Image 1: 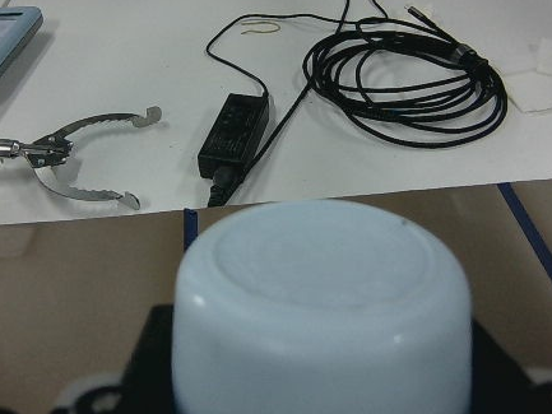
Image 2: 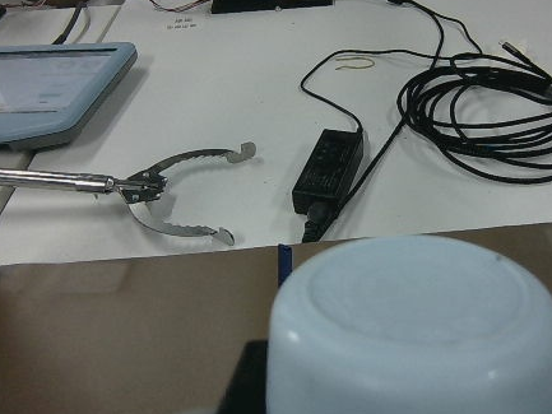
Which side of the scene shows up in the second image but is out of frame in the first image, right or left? left
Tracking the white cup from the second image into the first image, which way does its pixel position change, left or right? left
